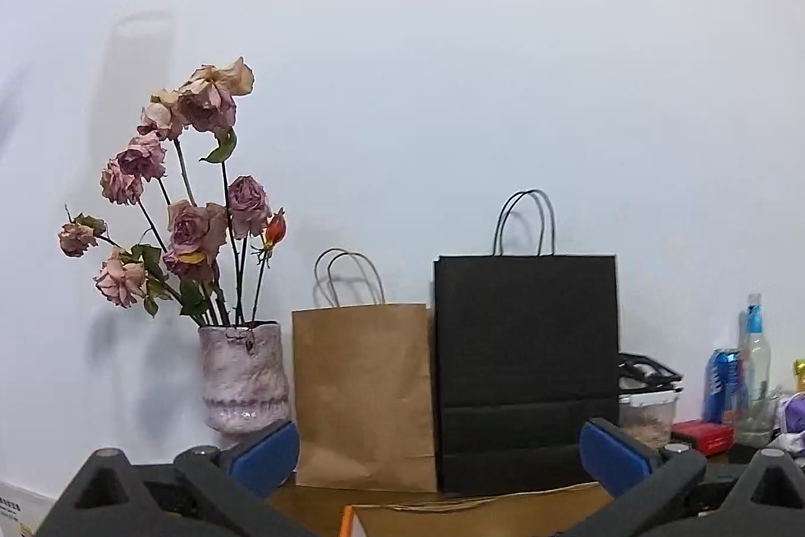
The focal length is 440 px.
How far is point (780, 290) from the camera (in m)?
0.712
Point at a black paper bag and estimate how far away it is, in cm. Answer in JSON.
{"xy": [523, 367], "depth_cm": 58.0}
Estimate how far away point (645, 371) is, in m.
0.593
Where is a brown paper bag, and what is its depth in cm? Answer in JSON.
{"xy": [363, 391], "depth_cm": 61.5}
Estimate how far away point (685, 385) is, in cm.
71.0
